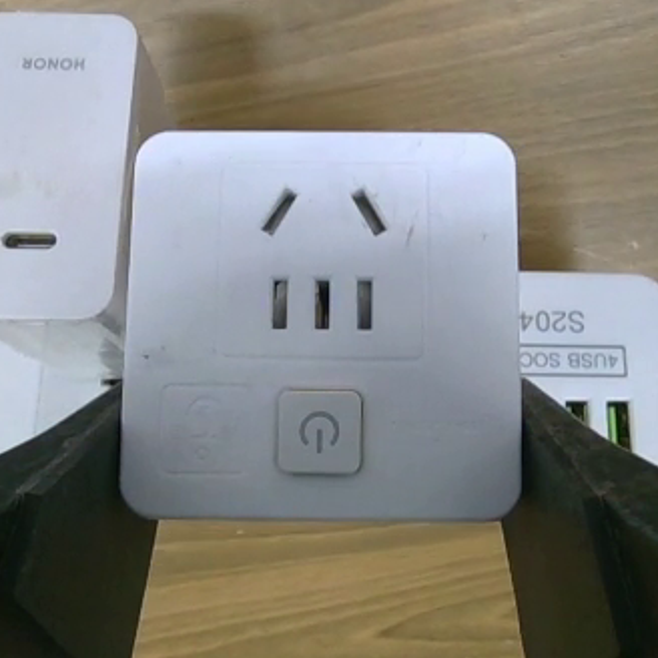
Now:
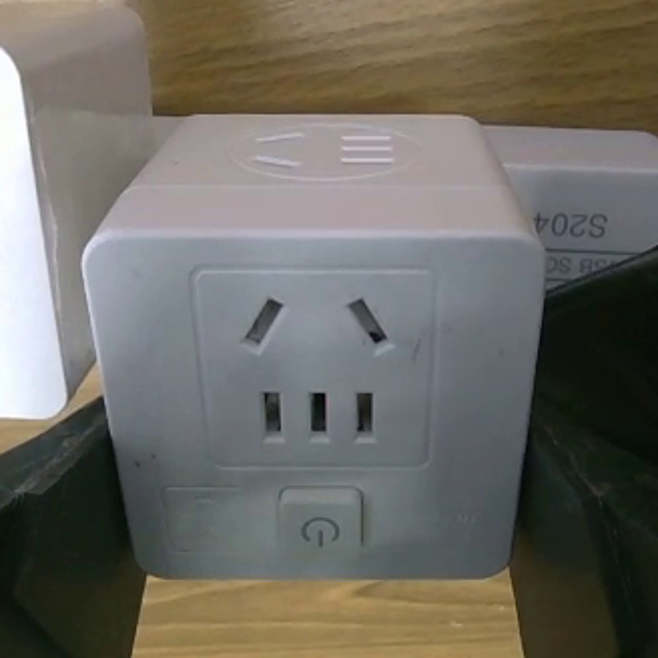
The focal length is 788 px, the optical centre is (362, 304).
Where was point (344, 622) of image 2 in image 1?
out of view
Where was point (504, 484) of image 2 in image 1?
moved
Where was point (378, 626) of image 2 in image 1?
out of view
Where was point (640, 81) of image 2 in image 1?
[618, 186]
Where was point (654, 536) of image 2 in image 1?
on the gripper
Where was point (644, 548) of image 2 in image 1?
on the gripper
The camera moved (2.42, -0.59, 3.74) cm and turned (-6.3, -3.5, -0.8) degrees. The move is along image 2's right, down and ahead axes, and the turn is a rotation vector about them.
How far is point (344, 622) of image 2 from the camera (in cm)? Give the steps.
Match in image 1: out of view, so can't triangulate
Estimated depth ≈ 25.7 cm
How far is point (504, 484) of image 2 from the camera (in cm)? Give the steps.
Match in image 1: it moved, so can't triangulate
Estimated depth ≈ 11.3 cm
